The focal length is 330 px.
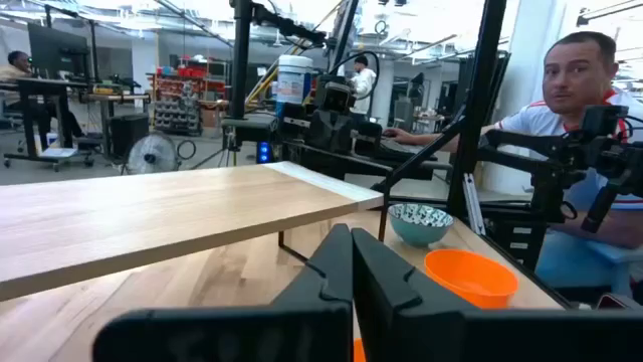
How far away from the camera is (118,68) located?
375.5 centimetres

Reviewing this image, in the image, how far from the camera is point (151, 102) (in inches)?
141.34

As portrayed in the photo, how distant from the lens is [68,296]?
360 millimetres

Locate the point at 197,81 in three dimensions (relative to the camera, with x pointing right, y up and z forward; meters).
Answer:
(-1.461, 1.178, 3.729)

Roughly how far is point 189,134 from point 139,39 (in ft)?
4.14

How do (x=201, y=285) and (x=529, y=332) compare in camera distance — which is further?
(x=201, y=285)

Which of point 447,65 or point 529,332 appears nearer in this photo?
point 529,332

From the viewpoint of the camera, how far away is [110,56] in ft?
12.15

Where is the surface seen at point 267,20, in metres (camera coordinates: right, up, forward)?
(-0.179, 0.517, 1.023)

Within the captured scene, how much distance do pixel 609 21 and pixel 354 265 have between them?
435.2 centimetres

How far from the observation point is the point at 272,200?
31.8 cm

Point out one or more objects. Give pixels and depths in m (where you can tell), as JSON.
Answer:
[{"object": "orange bowl", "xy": [471, 277], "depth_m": 0.457}, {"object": "patterned bowl", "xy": [421, 221]}, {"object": "person", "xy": [573, 92]}]

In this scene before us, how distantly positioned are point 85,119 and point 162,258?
4.19 m

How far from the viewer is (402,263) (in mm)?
77

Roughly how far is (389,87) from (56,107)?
3.39 meters

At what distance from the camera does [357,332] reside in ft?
0.97

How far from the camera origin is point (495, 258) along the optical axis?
21.83 inches

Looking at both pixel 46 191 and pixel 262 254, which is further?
pixel 262 254
